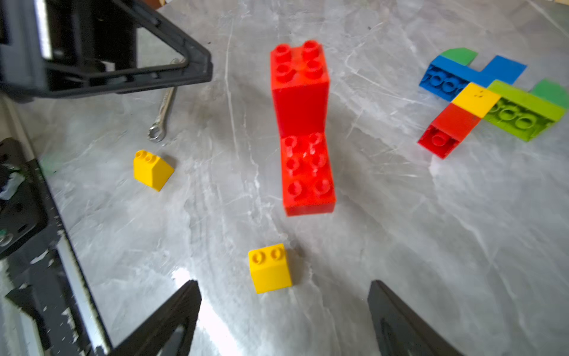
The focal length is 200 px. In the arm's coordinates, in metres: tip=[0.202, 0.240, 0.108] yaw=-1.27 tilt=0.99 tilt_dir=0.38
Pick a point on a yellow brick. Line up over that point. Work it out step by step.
Yellow brick: pixel (269, 271)
Where the gripper would land: (297, 295)
Offset right in the picture ≈ -0.021 m
Offset up in the picture ≈ 0.016 m
Picture right, in the arm's axes = (cos(yaw), sin(yaw)) = (cos(-1.27), sin(-1.27)) = (0.296, -0.955)
Picture up, in the arm's axes = (-sin(yaw), cos(yaw)) = (0.955, 0.296)
Move = offset right × picture right + offset up × picture up = -0.021 × (0.296, -0.955) + 0.016 × (0.955, 0.296) = (0.009, 0.025) m
New position = tip + move = (0.202, 0.240) + (0.009, 0.025) = (0.211, 0.265) m
Length of the move = √(0.009² + 0.025²) = 0.027 m
Lined up before the move (within 0.02 m)? 0.027 ≥ 0.02, so no
